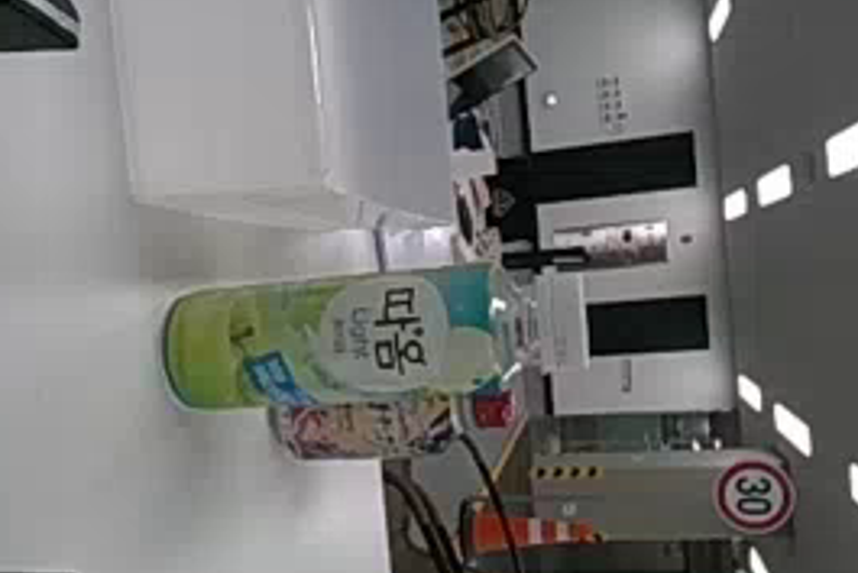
From the image, the width of the green bottle @ (383,335) is estimated at 5.5 centimetres.
From the lens, the green bottle @ (383,335) is about 29.6 centimetres away.
